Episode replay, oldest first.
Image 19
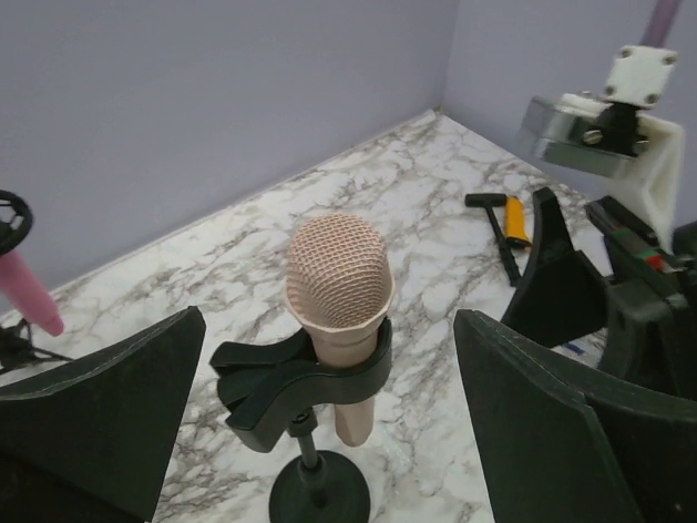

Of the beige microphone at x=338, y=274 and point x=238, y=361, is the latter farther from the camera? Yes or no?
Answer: yes
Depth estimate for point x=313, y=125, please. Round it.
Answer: 32in from the camera.
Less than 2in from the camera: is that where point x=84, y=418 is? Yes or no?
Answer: no
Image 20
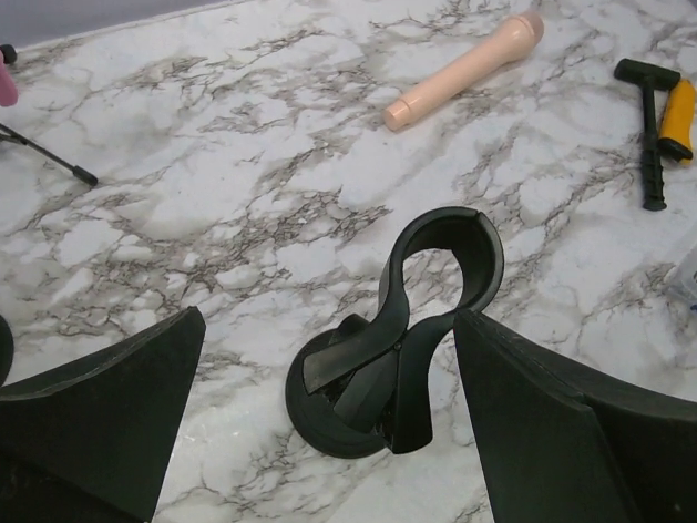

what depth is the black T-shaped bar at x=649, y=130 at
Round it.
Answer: It's 20in away.
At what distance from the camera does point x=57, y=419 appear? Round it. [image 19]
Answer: Close to 3in.
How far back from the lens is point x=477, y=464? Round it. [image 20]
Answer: That's 14in.
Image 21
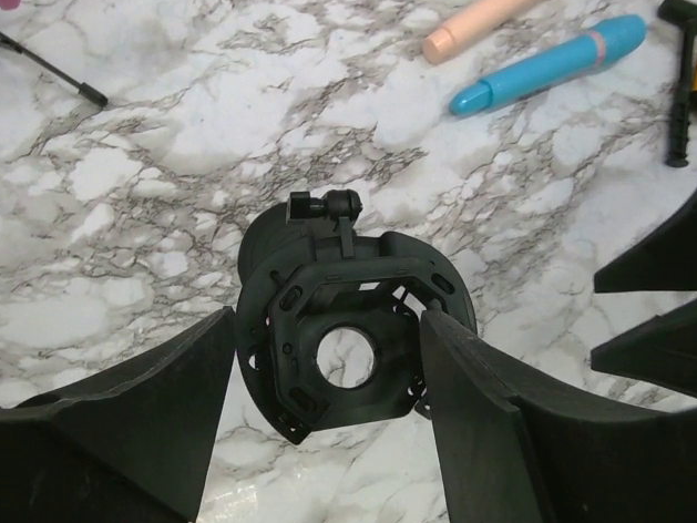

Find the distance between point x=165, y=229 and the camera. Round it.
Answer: It's roughly 15in from the lens.
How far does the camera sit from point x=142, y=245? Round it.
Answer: Close to 14in.
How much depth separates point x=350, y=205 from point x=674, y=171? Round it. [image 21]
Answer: Around 11in, I think.
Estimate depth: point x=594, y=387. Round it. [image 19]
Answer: It's 3in away.
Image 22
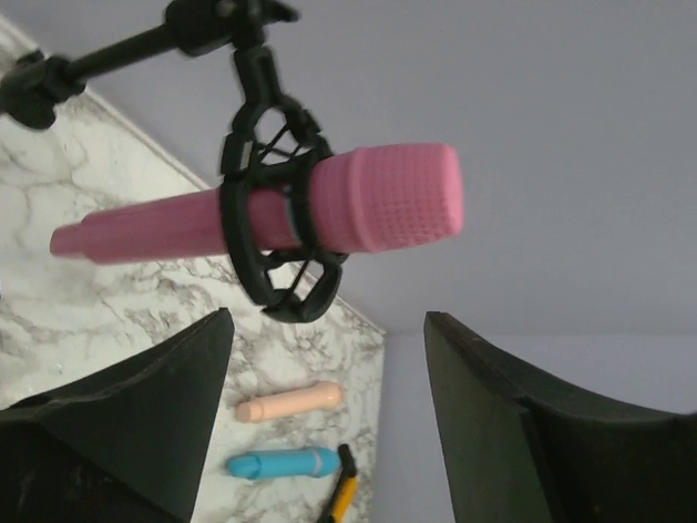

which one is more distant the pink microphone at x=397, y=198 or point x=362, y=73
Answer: Point x=362, y=73, by depth.
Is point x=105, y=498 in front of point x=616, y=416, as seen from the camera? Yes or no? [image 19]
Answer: no
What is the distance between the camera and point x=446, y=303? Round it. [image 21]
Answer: The depth is 7in.
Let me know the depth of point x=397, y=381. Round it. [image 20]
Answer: It's about 6in away.
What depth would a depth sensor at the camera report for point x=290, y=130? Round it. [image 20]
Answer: Somewhere near 19in.
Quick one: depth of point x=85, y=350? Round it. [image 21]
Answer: About 13in from the camera.
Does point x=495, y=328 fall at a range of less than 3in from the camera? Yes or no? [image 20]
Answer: no
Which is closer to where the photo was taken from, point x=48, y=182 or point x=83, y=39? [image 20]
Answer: point x=48, y=182
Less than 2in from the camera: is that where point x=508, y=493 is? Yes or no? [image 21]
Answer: no
